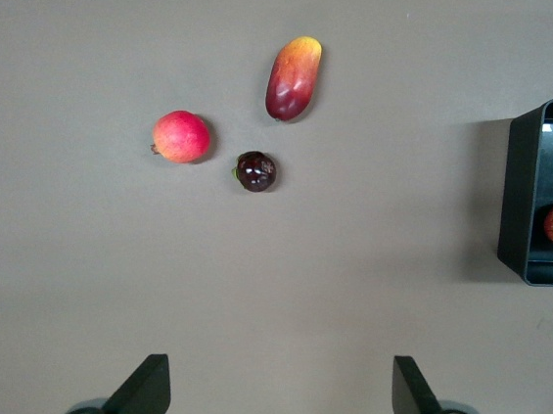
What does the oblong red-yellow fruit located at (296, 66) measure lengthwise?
approximately 11.7 centimetres
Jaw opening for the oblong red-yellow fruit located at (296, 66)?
approximately 6.4 centimetres
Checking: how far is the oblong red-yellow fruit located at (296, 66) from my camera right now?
approximately 52.0 centimetres
